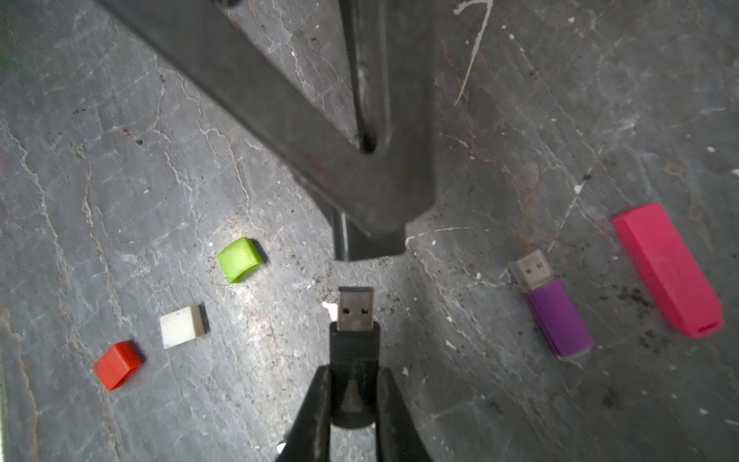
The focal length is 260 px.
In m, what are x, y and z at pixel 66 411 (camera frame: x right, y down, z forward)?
(-0.159, 0.092, 0.142)

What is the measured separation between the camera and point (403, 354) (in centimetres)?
13.3

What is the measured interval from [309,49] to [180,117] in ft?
0.293

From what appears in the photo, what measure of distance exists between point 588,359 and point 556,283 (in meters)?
0.039

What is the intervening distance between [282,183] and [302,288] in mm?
57

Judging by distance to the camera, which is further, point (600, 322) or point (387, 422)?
point (600, 322)

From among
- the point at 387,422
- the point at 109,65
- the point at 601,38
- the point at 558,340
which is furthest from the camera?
the point at 109,65

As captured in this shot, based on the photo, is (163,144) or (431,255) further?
(163,144)

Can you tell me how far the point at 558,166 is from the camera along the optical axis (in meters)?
0.140

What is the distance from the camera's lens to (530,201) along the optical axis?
13.8cm

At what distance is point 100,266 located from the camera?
5.98 inches

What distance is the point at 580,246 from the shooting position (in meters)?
0.134

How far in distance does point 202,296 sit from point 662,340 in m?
0.236

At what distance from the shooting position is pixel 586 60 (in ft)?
0.479

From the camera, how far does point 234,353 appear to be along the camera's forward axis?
139 millimetres

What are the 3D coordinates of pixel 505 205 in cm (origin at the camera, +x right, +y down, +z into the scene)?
(8.0, -1.3, 13.9)

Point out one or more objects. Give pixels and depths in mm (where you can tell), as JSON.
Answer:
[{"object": "black cap", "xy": [370, 245]}, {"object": "floor", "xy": [480, 379], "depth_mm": 129}, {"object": "black usb drive", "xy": [355, 335], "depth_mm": 87}, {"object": "green cap", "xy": [241, 259], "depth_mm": 138}]

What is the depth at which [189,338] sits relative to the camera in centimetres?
13.5
